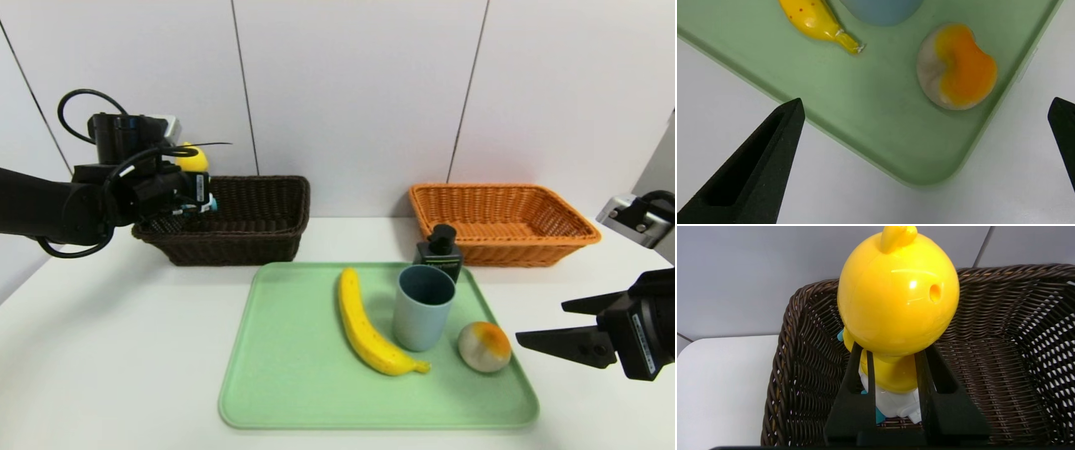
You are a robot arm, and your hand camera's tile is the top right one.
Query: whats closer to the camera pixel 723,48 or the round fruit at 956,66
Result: the round fruit at 956,66
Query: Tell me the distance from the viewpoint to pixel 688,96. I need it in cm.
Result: 31.1 centimeters
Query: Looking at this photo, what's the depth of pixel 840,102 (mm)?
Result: 270 millimeters
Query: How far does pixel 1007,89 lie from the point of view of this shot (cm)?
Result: 23.3 centimeters
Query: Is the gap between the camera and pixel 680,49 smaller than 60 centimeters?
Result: yep
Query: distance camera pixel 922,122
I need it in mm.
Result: 251 millimeters
